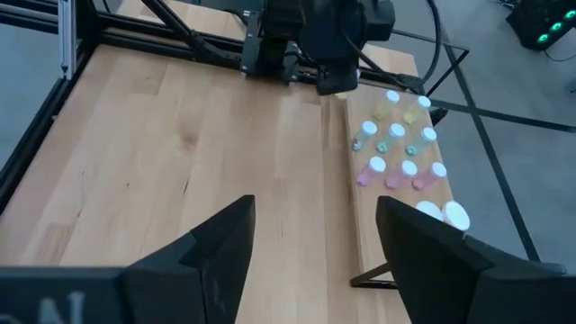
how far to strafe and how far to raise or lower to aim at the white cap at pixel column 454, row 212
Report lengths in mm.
right by 241; down by 171
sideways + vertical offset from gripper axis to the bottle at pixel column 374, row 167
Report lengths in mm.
right by 124; down by 114
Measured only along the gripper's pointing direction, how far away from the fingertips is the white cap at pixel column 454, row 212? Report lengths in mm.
283
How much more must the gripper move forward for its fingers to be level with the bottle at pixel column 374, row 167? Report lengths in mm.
323
